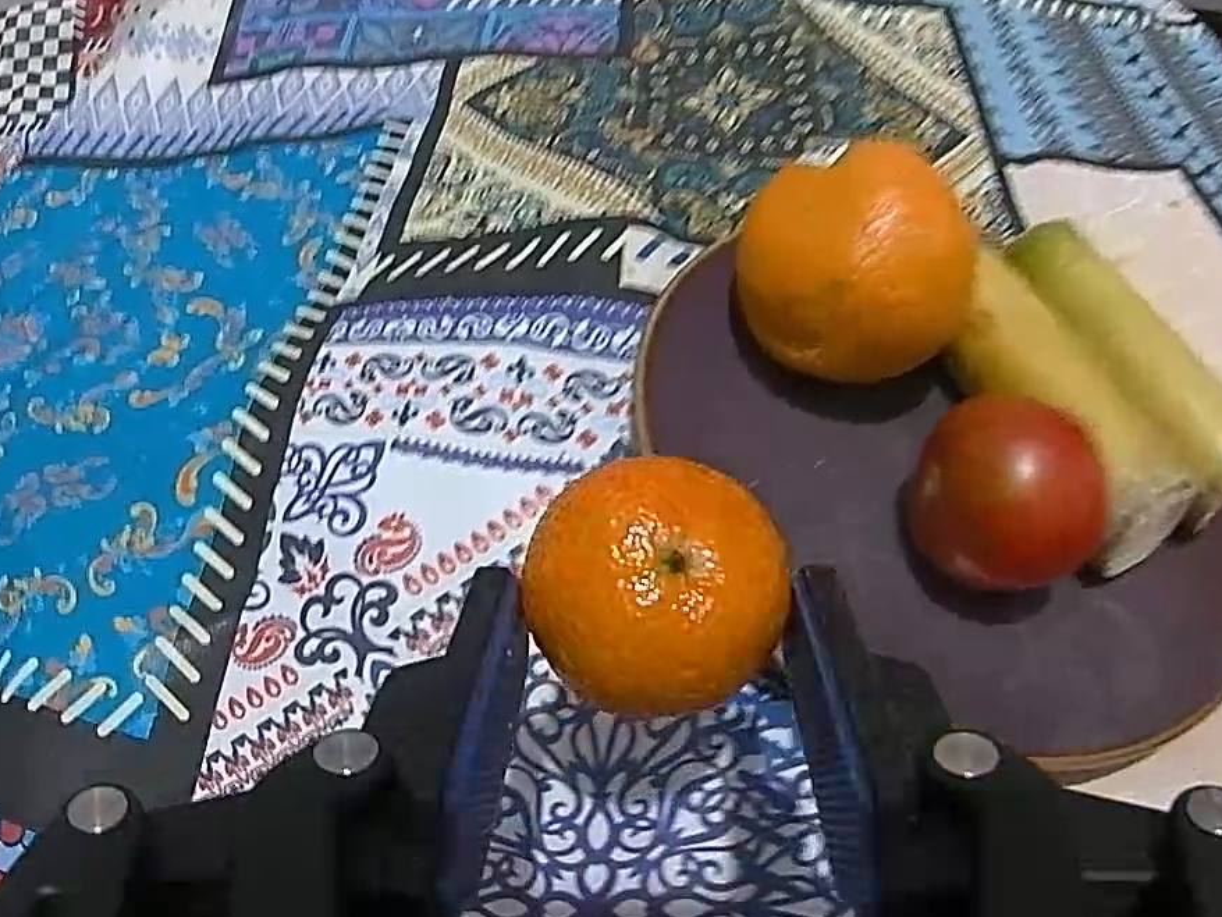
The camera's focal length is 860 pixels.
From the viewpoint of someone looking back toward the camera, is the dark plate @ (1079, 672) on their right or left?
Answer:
Left.
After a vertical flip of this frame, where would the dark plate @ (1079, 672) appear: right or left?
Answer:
Right.
